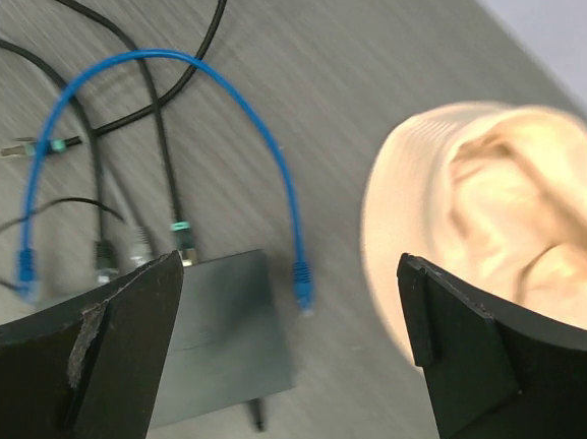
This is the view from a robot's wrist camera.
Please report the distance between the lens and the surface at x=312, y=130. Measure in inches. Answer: 13.7 in.
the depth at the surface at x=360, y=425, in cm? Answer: 30.4 cm.
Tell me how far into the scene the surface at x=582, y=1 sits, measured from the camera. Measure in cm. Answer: 32.3 cm.
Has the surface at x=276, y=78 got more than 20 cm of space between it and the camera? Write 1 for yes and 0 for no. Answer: 1
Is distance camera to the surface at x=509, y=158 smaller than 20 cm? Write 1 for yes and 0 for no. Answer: 0
